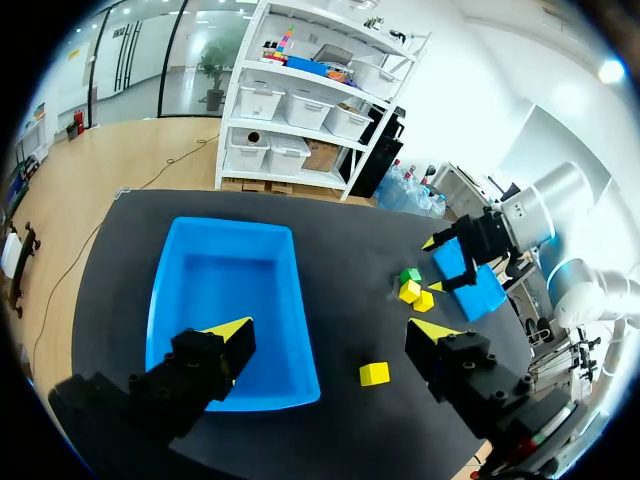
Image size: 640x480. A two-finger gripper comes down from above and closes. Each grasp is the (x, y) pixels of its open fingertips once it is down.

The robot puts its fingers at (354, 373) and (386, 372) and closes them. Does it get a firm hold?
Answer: Yes

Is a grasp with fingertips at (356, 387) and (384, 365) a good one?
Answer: Yes

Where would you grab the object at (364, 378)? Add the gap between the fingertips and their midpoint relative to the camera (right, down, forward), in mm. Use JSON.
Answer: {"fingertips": [[348, 377], [390, 368]], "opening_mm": 75, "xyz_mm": [59, 185, 257]}

